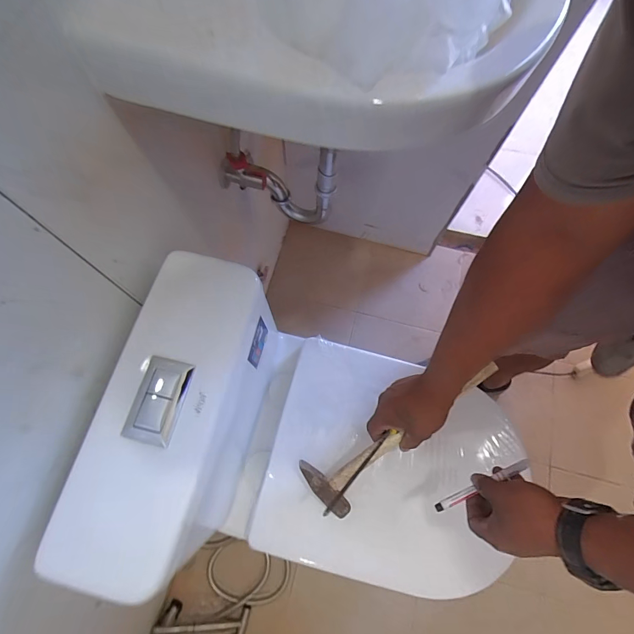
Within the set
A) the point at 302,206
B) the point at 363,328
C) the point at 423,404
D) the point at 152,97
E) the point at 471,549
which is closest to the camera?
the point at 152,97

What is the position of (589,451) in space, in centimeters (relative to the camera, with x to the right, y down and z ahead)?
(71.2, 35.1, 91.5)

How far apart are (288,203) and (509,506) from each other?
0.60 metres

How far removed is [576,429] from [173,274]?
3.494 ft

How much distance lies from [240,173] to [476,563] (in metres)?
0.69

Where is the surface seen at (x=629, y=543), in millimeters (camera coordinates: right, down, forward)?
(253, 183, 283)

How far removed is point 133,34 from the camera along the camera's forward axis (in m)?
0.24

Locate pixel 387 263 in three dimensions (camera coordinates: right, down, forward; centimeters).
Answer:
(23.0, -17.4, 115.0)

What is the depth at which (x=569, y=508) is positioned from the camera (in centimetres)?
32.4

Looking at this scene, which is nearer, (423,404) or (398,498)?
(423,404)

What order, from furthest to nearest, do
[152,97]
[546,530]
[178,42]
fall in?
[546,530] → [152,97] → [178,42]

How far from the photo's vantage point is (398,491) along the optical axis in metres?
0.55

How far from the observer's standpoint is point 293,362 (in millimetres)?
641

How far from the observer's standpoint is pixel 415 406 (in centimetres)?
45.8

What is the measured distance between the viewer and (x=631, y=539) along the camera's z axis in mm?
284

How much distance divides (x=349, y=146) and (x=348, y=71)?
0.172 feet

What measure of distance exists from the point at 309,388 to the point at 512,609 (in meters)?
0.89

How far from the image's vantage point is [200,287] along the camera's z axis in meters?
0.41

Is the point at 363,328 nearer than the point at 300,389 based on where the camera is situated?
No

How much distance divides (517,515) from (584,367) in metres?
0.81

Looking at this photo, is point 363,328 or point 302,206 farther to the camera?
point 363,328

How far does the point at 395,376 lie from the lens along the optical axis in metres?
0.60

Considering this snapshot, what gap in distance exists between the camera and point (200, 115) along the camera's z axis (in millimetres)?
286
